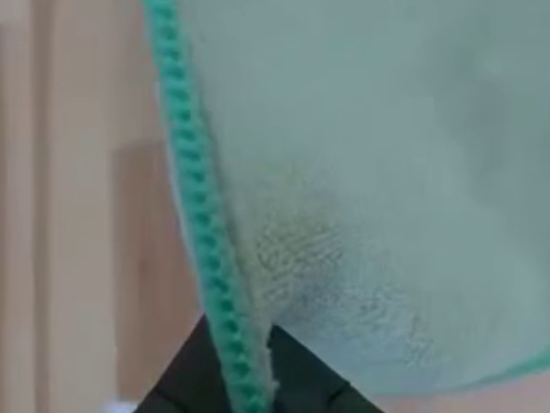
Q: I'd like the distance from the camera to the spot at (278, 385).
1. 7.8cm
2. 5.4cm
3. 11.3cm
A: 1.
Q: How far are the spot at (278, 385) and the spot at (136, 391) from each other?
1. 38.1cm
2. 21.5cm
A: 2.
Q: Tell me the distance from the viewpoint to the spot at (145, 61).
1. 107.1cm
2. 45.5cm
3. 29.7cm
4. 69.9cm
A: 3.
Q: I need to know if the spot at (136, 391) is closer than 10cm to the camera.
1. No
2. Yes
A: 1.
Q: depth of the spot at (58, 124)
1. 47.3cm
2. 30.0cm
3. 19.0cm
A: 2.
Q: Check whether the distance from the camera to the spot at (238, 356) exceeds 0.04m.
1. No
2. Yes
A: 2.
